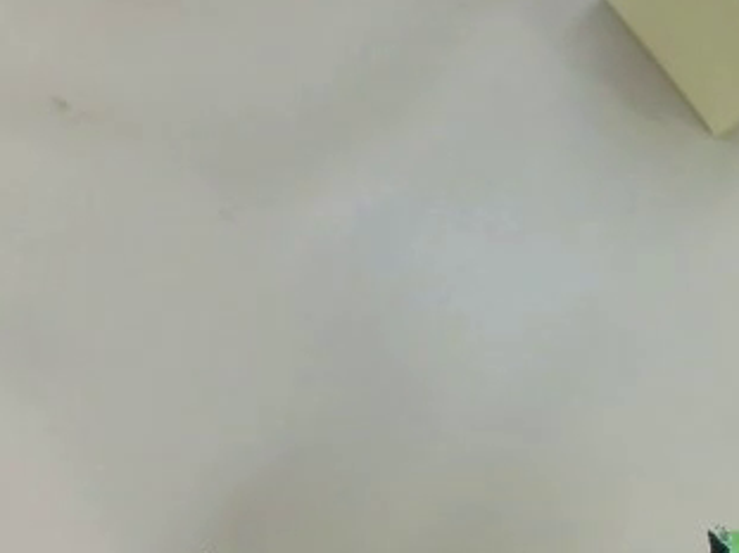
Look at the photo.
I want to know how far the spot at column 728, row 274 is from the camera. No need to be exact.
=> 36 cm
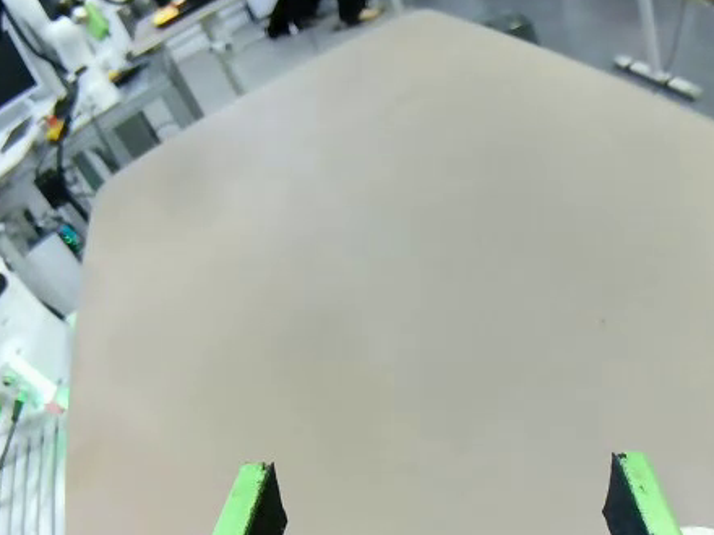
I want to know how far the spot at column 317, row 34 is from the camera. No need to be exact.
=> 425 cm
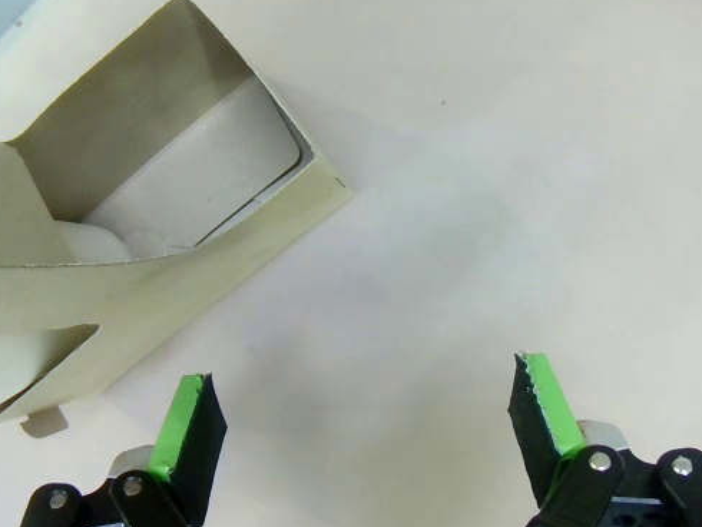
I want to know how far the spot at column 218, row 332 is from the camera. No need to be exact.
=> 25 cm
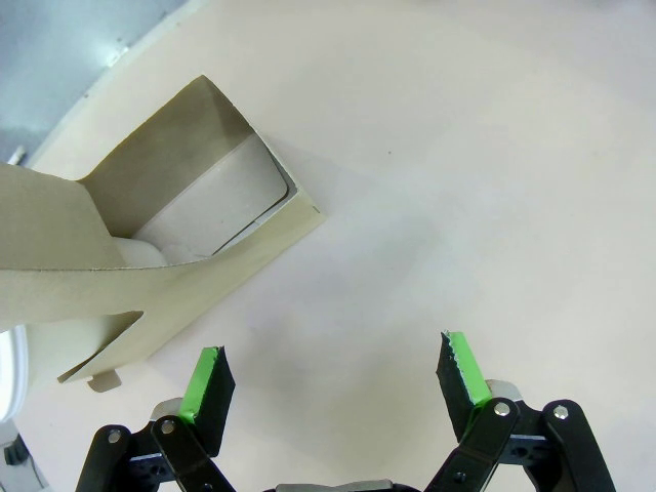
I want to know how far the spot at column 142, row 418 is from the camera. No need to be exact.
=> 25 cm
